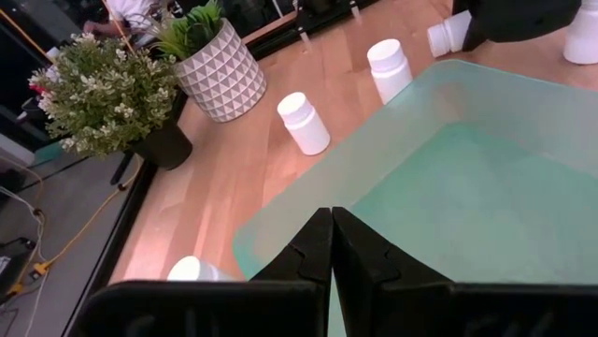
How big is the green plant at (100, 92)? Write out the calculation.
Real size: about 16.2 cm
Edges: (82, 154), (117, 39)
Size in pixels = sqrt((117 - 82)^2 + (154 - 39)^2) = 120 px
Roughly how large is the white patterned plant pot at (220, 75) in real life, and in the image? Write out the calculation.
Real size: about 11.7 cm
Edges: (201, 51), (254, 105)
Size in pixels = sqrt((254 - 201)^2 + (105 - 51)^2) = 76 px
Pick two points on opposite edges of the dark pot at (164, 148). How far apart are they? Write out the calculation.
Real size: about 7.0 cm
Edges: (148, 160), (184, 133)
Size in pixels = sqrt((184 - 148)^2 + (160 - 133)^2) = 45 px
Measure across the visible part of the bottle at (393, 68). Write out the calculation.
Real size: about 3.7 cm
Edges: (373, 76), (407, 63)
Size in pixels = sqrt((407 - 373)^2 + (76 - 63)^2) = 36 px
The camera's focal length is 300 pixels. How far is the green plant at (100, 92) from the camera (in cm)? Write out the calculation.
Depth = focal length * real size / size in pixels = 300 * 16.2 / 120 = 40.5 cm
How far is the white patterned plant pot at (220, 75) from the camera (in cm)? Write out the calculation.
Depth = focal length * real size / size in pixels = 300 * 11.7 / 76 = 46.2 cm
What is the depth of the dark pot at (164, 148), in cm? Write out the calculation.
Depth = focal length * real size / size in pixels = 300 * 7.0 / 45 = 46.7 cm
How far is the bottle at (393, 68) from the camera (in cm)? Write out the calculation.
Depth = focal length * real size / size in pixels = 300 * 3.7 / 36 = 30.8 cm
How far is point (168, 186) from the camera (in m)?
0.484
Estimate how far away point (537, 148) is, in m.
0.244
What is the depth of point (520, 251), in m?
0.209
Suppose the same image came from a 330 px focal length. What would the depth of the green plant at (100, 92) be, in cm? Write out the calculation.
Depth = focal length * real size / size in pixels = 330 * 16.2 / 120 = 44.5 cm
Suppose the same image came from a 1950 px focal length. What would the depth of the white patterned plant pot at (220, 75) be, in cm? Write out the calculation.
Depth = focal length * real size / size in pixels = 1950 * 11.7 / 76 = 300.2 cm
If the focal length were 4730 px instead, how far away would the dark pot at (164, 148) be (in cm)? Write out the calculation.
Depth = focal length * real size / size in pixels = 4730 * 7.0 / 45 = 735.8 cm
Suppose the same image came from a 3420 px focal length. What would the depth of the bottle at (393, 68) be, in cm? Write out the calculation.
Depth = focal length * real size / size in pixels = 3420 * 3.7 / 36 = 351.5 cm
